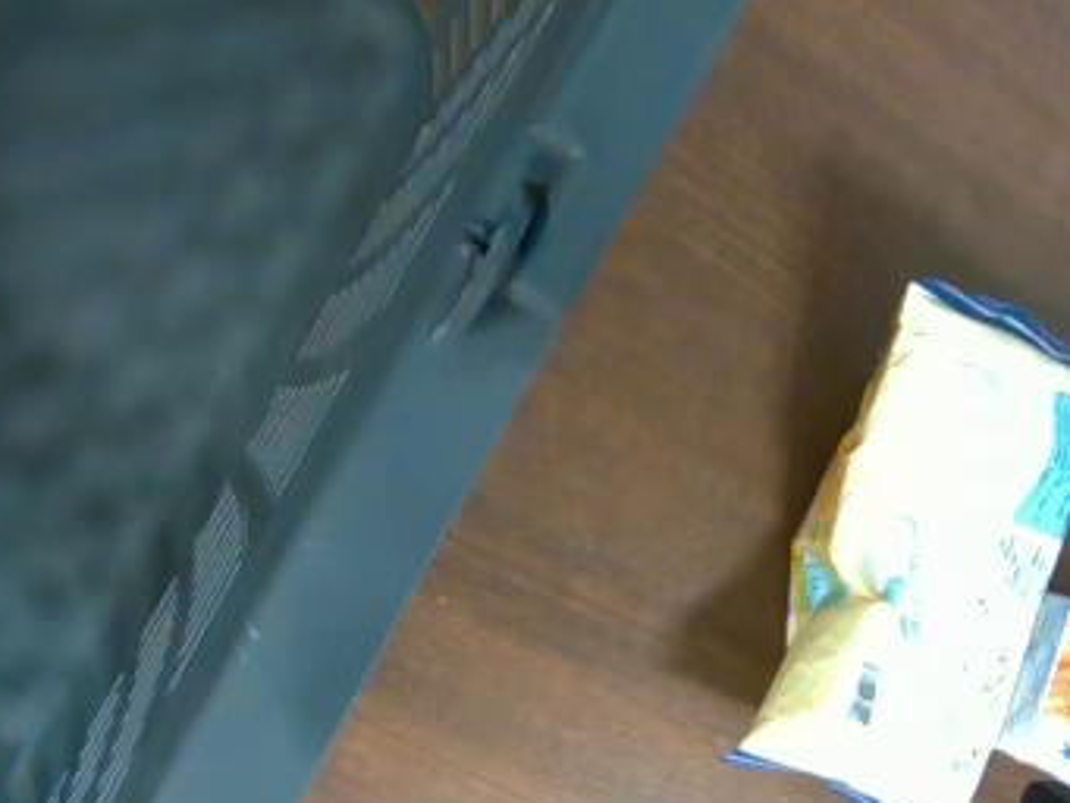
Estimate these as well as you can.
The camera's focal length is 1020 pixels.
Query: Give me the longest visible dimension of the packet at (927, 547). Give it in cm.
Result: 20.5cm
